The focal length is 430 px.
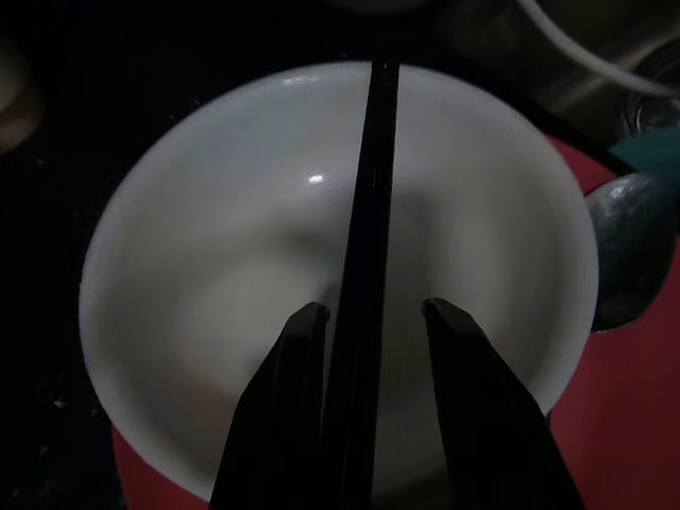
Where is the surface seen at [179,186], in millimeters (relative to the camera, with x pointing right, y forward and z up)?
(-63, 161, 24)

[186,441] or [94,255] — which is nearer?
[186,441]

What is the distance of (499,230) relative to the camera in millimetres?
140

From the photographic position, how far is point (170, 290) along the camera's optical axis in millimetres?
149

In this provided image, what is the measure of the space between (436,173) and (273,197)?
0.067 meters

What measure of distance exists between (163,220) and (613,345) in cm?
16.7

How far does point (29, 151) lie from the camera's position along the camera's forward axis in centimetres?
24.2

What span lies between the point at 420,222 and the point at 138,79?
209mm

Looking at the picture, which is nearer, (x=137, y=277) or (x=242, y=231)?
(x=137, y=277)

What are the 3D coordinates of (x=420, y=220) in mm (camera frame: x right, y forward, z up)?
(28, 162, 11)

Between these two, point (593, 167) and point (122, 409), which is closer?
point (122, 409)

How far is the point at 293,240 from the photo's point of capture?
0.178 meters

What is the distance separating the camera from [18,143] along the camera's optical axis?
9.53 inches

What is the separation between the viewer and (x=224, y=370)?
0.146 metres

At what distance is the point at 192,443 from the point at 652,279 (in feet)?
0.521

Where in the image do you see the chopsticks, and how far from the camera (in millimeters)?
[366,211], 108 millimeters

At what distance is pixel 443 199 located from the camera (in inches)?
6.11

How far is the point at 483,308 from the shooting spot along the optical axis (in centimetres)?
14.0
